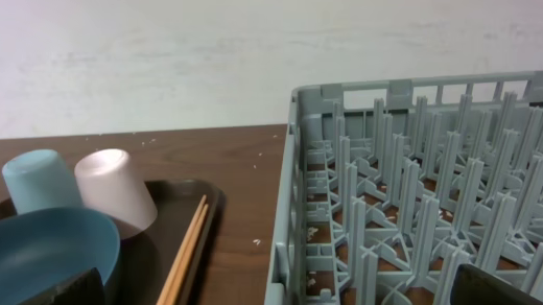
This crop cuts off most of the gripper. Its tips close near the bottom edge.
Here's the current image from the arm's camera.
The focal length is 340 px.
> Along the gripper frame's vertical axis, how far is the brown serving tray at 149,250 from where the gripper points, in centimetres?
The up/down offset of the brown serving tray at 149,250 from the tool axis, in the gripper's own frame, is 15.2 centimetres down.
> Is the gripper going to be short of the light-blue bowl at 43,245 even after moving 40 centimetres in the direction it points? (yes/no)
No
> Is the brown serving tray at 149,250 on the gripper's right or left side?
Relative to the end effector, the brown serving tray at 149,250 falls on the left.
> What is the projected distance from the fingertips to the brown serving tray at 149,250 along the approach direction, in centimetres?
Ignoring sideways offset, the brown serving tray at 149,250 is ahead of the fingertips along the gripper's pointing direction by 21.8 centimetres.
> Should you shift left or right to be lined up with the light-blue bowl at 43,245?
From the hand's current position, the light-blue bowl at 43,245 is to the left.
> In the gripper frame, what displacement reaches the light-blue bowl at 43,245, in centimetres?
The hand-frame displacement from the fingertips to the light-blue bowl at 43,245 is 25.3 centimetres left, 14.9 centimetres down and 21.8 centimetres forward.
